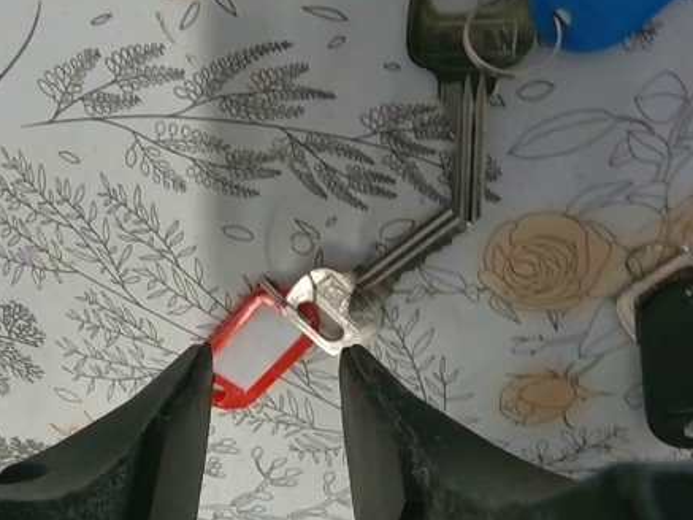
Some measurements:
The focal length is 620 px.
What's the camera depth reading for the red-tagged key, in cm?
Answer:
17 cm
